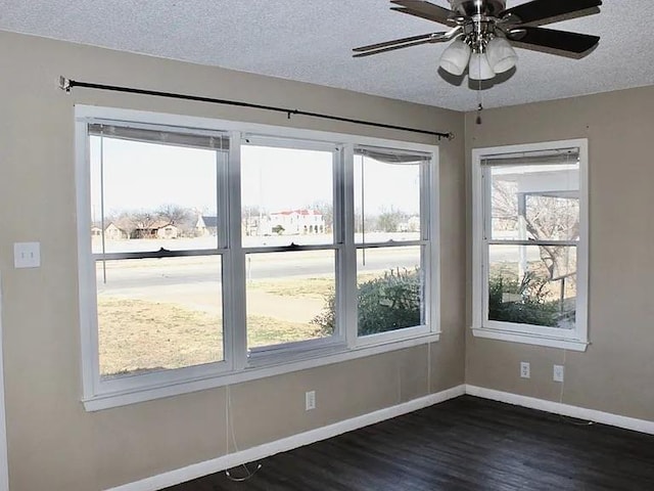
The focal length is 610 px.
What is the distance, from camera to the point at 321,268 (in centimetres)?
433

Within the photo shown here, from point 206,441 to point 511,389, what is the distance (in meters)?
2.66

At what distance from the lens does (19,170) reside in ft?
9.77

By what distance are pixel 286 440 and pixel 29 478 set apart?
1.59m

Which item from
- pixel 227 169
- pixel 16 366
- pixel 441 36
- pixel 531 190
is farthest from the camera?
pixel 531 190

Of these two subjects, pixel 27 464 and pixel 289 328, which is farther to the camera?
pixel 289 328

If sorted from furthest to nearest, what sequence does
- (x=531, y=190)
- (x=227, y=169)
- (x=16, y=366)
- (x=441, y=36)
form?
(x=531, y=190) > (x=227, y=169) > (x=16, y=366) > (x=441, y=36)

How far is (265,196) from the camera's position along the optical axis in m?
3.99

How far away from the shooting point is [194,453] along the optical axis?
11.8 feet

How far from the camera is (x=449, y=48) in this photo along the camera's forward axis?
227cm

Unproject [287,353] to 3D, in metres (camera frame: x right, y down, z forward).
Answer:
(-0.26, 0.72, 4.08)

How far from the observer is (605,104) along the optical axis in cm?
450

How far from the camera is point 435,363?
16.7 feet

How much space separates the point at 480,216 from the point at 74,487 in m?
3.65

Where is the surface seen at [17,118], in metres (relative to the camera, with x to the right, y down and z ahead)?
(-1.50, -0.62, 2.97)

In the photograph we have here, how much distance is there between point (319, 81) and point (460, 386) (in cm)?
290

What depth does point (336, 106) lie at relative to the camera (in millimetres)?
4297

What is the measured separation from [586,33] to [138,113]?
2365 mm

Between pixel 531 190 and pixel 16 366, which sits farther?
pixel 531 190

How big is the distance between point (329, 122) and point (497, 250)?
1.92 metres

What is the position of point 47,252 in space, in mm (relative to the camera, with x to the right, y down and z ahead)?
(-1399, 33, 3064)

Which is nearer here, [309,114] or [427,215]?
[309,114]

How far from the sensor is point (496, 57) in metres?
2.19
